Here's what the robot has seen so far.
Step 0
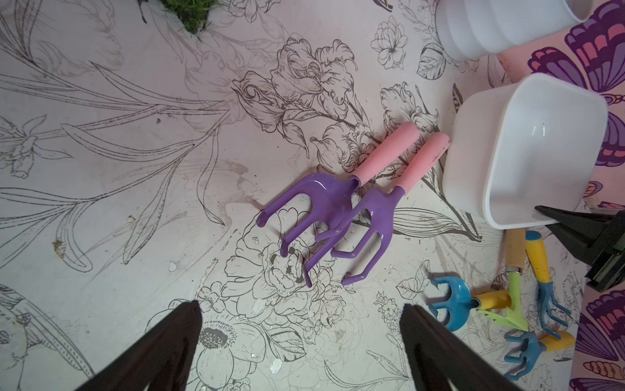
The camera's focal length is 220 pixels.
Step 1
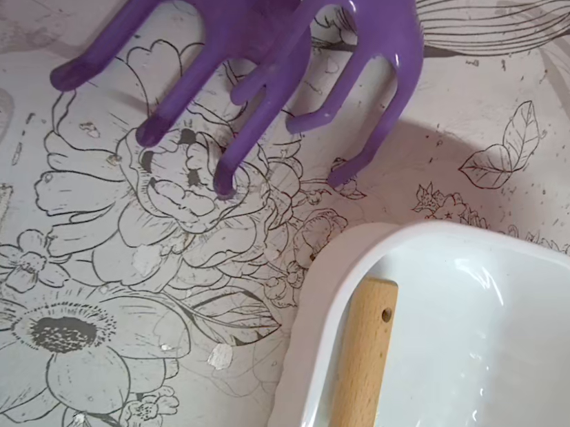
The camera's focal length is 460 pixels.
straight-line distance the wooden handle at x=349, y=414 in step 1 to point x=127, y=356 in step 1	10.5 cm
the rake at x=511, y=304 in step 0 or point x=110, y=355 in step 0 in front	Point x=110, y=355 in step 0
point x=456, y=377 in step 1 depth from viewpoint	27.3 cm
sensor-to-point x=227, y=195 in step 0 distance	18.9 cm
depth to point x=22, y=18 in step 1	20.0 cm
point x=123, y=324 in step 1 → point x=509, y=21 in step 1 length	25.2 cm
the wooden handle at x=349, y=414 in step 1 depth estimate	22.7 cm
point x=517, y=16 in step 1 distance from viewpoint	25.2 cm
